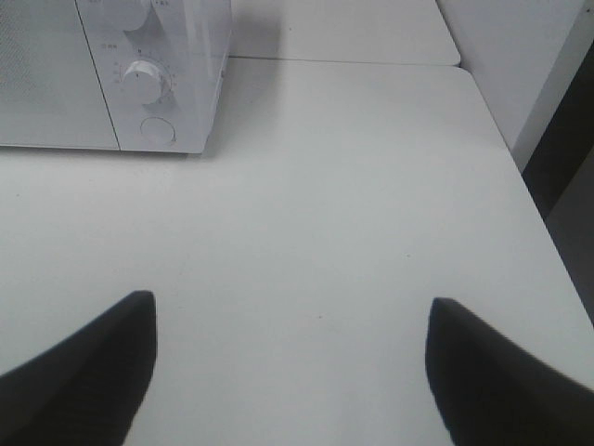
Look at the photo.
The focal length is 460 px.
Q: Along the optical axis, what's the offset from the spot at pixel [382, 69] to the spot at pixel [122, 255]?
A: Approximately -24.4 centimeters
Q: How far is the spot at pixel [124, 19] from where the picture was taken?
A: Approximately 38.9 centimeters
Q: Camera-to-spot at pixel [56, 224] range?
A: Approximately 44.3 centimeters
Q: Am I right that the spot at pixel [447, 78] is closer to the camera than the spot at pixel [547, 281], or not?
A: No
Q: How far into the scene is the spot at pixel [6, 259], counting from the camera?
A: Approximately 41.4 centimeters
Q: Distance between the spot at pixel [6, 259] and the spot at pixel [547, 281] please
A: Approximately 48.1 centimeters
